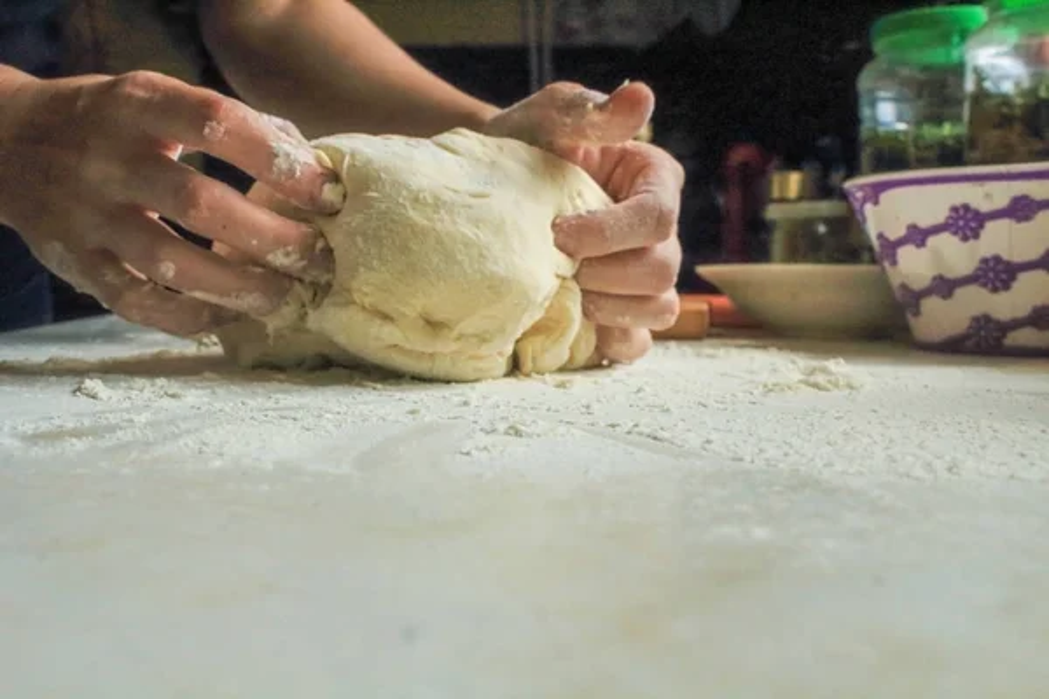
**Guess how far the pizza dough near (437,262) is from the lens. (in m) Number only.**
0.718

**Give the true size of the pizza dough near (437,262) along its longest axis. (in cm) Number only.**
19.4

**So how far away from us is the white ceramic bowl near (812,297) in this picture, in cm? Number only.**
98.2

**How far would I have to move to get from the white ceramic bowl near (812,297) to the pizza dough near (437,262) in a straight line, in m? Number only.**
0.345

